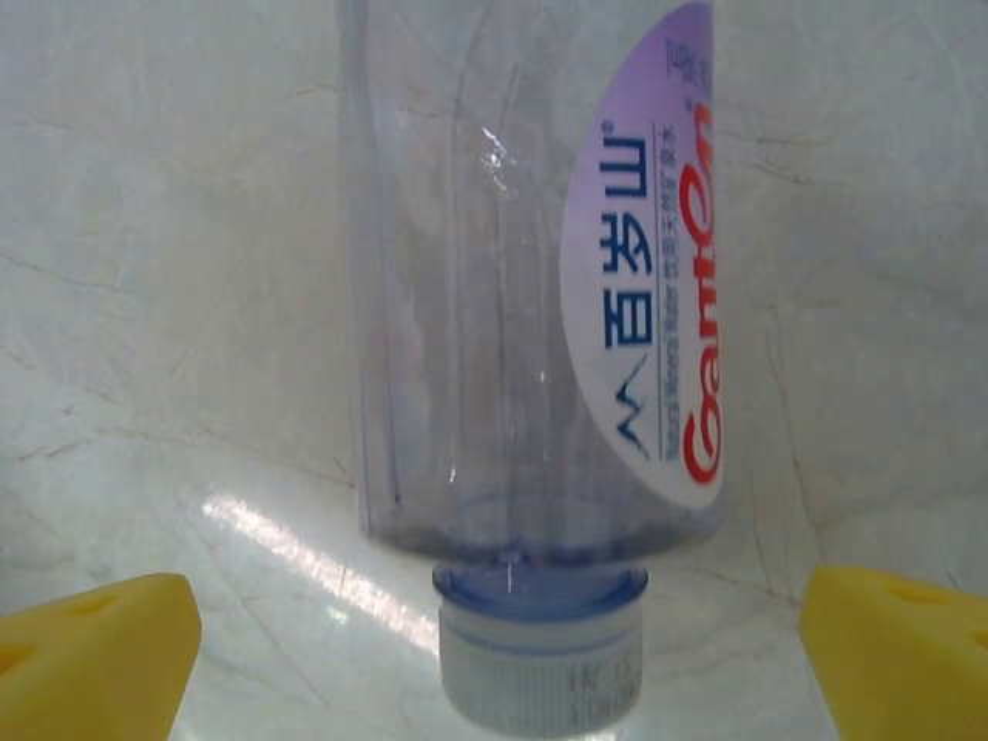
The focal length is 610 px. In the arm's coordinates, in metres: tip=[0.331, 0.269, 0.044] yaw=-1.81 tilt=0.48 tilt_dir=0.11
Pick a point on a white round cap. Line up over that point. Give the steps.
White round cap: pixel (558, 678)
Where the gripper would land: (496, 601)
Gap right in the picture ≈ 0.010 m
Gap up in the picture ≈ -0.006 m
Picture right, in the arm's axes = (cos(yaw), sin(yaw)) = (cos(-1.81), sin(-1.81)) = (-0.237, -0.972)
Picture up, in the arm's axes = (-sin(yaw), cos(yaw)) = (0.972, -0.237)
Move = gap right × picture right + gap up × picture up = 0.010 × (-0.237, -0.972) + (-0.006) × (0.972, -0.237) = (-0.008, -0.008) m
New position = tip + move = (0.331, 0.269) + (-0.008, -0.008) = (0.323, 0.261) m
Length of the move = √((-0.008)² + (-0.008)²) = 0.011 m
Lined up before the move (within 0.02 m)? 0.011 < 0.02, so yes
